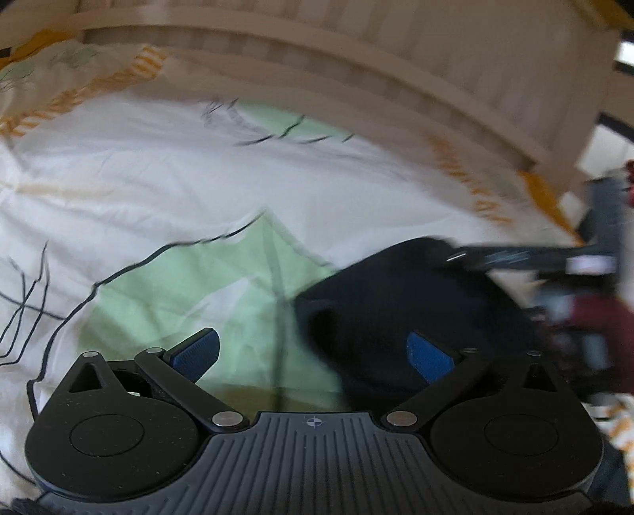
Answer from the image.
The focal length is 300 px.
Prompt: Compute the depth of the spot at [392, 146] in camera coordinates. (Unit: centimeters)
Response: The depth is 53.4 centimetres.

Prompt: For my depth test, please say which of the spot at [78, 256] and the spot at [132, 168] is the farther object.
Response: the spot at [132, 168]

Prompt: camera distance: the spot at [449, 77] less than the spot at [146, 261]?
Response: No.

Prompt: Tell me the distance between the camera and the spot at [231, 262]. (Unit: centimeters)
Response: Somewhere near 19.9 centimetres.

Prompt: Not the pixel distance, the real one: how far is the spot at [132, 168] from the spot at [449, 77], in centimeters?
Response: Around 88.8 centimetres.

Prompt: i need the depth for the spot at [431, 181]
(Unit: centimeters)
Response: Around 45.0 centimetres.

